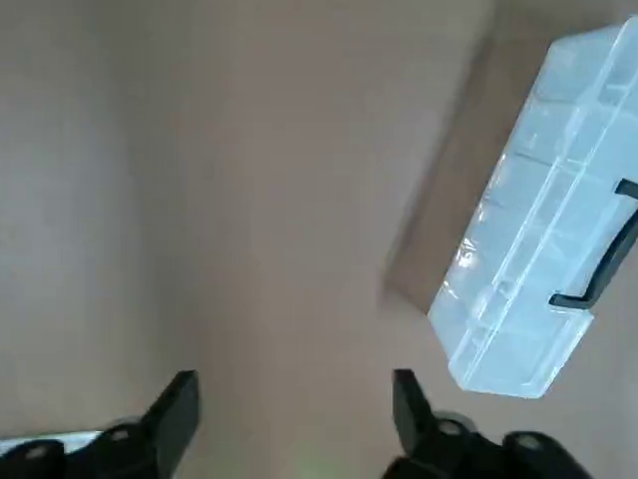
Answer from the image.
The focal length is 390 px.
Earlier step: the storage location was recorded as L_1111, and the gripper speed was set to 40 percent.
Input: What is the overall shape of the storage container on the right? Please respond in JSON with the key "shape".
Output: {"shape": "rectangular"}
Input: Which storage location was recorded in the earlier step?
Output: The recorded storage location was L_1111.
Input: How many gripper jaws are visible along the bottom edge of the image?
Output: Two gripper jaws
Input: How much more distant from the viewpoint is the point at x=509, y=335 than the point at x=284, y=36? Measure in m. Digits only.
Output: 0.056
Input: Looking at this photo, what's the depth of the box at pixel x=542, y=289? Measure in m. Digits only.
Output: 0.398
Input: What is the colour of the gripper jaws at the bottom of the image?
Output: Black
